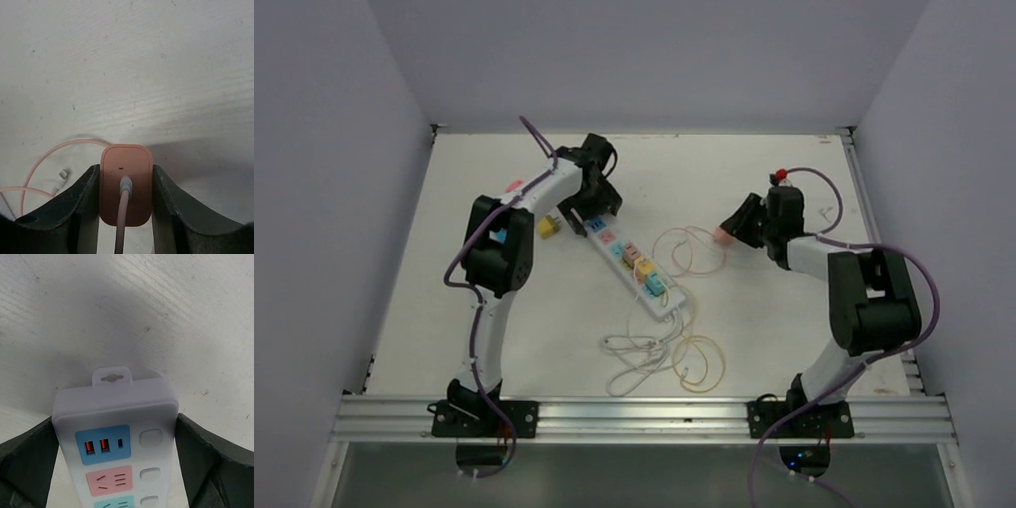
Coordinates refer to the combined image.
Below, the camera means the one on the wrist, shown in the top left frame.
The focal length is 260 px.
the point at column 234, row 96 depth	15.1 centimeters.
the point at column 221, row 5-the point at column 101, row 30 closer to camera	The point at column 221, row 5.
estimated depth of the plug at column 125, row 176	13.6 centimeters.
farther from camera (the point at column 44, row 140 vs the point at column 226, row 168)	The point at column 44, row 140.
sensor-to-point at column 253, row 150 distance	14.6 centimeters.
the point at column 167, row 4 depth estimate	17.1 centimeters.
